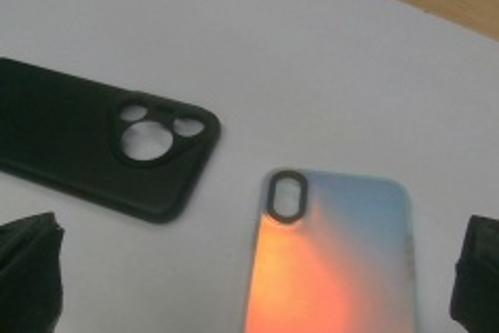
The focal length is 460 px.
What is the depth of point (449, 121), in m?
0.265
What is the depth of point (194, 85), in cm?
28.9
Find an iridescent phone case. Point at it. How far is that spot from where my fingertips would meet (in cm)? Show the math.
Where the fingertips would meet: at (246, 238), depth ≈ 11.2 cm
Iridescent phone case: at (331, 308), depth ≈ 20.6 cm
Forward = object depth − fingertip depth = 20.6 − 11.2 = 9.4 cm
Right of the fingertips ≈ 4.6 cm
Down from the fingertips ≈ 3.7 cm
Total distance = √(forward² + right² + down²) = √(9.4² + 4.6² + 3.7²) = 11.1 cm
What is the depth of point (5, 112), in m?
0.270
